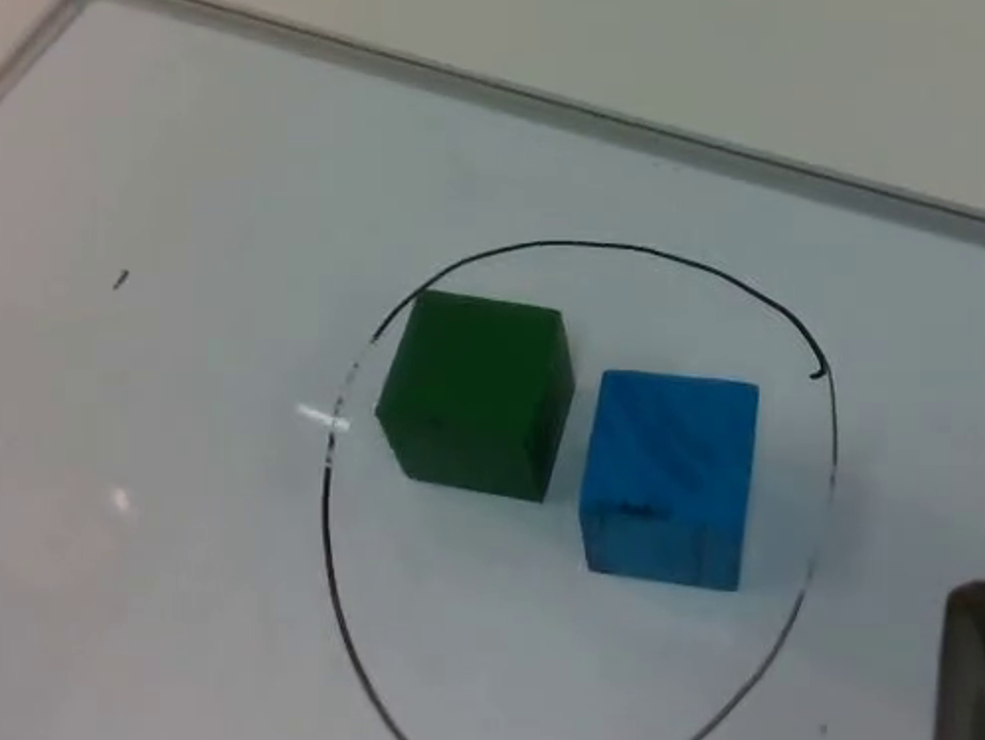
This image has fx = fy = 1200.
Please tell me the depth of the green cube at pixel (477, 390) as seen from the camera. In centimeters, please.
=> 38.1 centimeters.
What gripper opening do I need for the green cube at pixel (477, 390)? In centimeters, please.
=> 6.3 centimeters.
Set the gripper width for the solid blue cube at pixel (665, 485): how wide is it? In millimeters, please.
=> 48 millimeters.
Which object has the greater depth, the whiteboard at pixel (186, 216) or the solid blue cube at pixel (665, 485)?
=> The whiteboard.
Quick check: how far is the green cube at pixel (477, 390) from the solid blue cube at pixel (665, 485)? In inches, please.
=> 2.7 inches.
